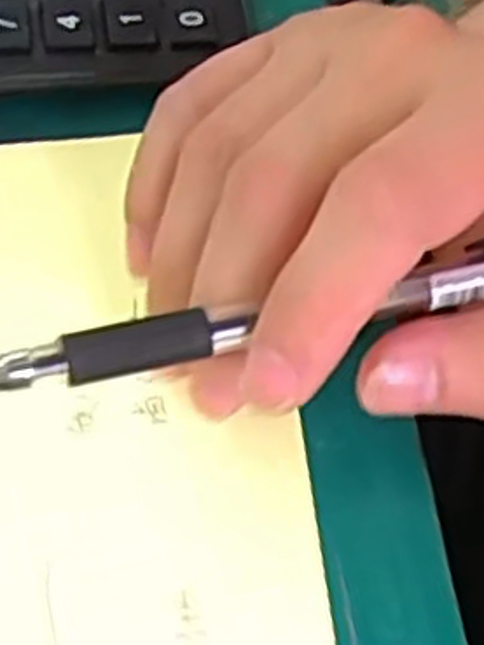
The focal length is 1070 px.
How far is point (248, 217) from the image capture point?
0.218m

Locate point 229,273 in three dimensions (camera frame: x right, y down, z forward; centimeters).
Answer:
(-0.3, -1.0, 22.2)

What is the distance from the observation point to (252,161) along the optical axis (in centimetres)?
22.0

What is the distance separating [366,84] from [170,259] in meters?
0.057

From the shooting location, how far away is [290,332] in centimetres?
20.6

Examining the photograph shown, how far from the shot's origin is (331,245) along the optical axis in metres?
0.203

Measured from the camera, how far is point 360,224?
0.201 m

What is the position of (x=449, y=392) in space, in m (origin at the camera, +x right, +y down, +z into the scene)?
(0.041, 0.013, 0.225)

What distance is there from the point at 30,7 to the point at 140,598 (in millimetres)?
153

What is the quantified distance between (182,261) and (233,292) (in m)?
0.018

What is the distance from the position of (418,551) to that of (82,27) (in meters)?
0.156

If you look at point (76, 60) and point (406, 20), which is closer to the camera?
point (406, 20)

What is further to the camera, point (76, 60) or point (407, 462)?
point (76, 60)

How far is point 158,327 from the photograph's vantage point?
0.215 meters

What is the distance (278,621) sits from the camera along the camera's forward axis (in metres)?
0.240

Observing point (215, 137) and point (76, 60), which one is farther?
point (76, 60)

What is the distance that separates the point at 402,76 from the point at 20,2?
11.7 cm

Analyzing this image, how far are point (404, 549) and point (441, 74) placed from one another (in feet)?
0.335

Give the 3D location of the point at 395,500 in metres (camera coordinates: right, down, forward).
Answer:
(0.033, 0.038, 0.247)

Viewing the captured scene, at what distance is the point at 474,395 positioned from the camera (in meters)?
0.226

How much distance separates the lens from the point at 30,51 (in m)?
0.277
